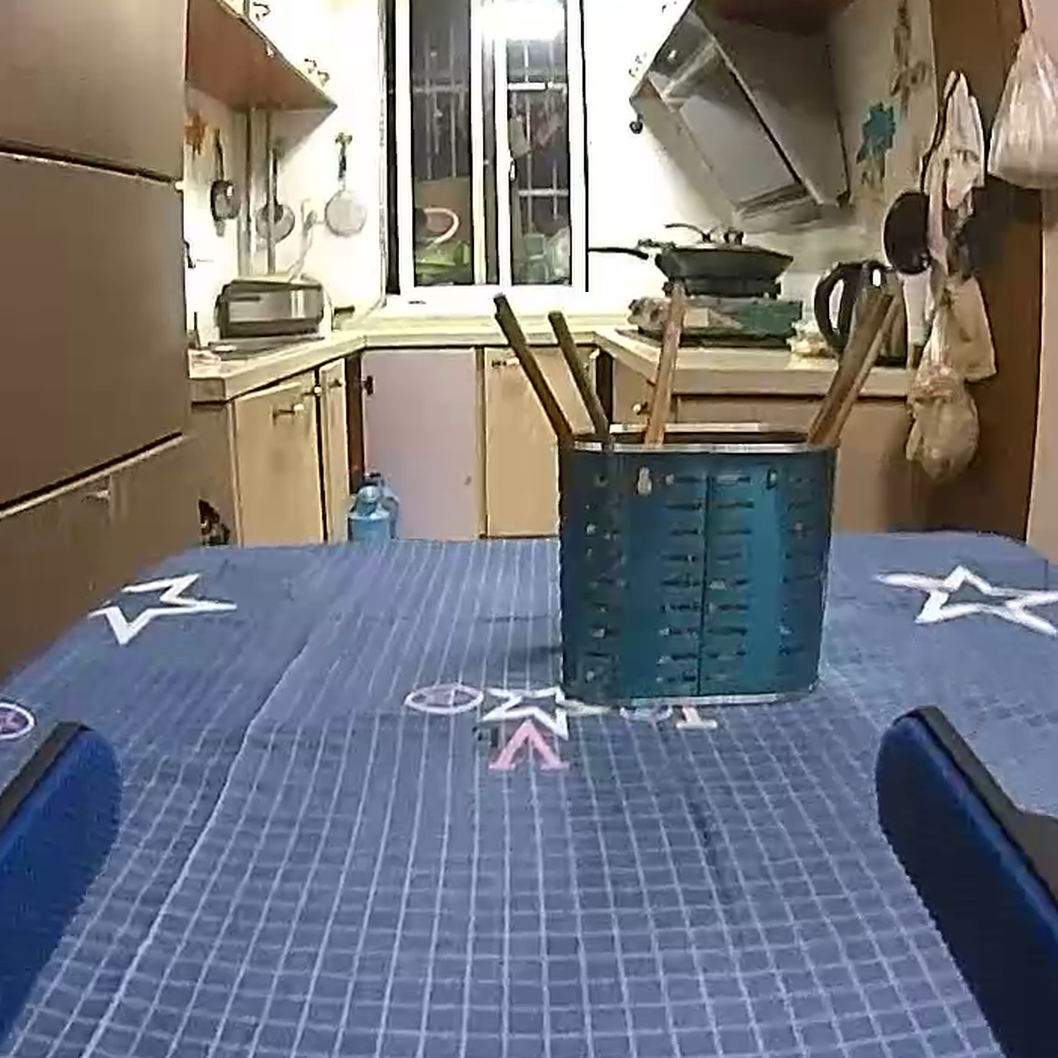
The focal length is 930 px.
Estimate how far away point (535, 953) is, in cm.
29.0
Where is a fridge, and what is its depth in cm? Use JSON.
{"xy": [15, 203], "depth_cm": 79.9}
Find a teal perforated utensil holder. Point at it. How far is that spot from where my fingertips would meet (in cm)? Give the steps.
Where the fingertips would meet: at (499, 717), depth ≈ 13.1 cm
Teal perforated utensil holder: at (696, 568), depth ≈ 47.1 cm
Ahead = object depth - fingertip depth = 47.1 - 13.1 = 34.0 cm
Right of the fingertips ≈ 10.1 cm
Down from the fingertips ≈ 1.3 cm
Distance = sqrt(ahead^2 + right^2 + down^2) = sqrt(34.0^2 + 10.1^2 + 1.3^2) = 35.5 cm
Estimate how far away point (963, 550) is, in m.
0.747
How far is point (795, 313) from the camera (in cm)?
212.0
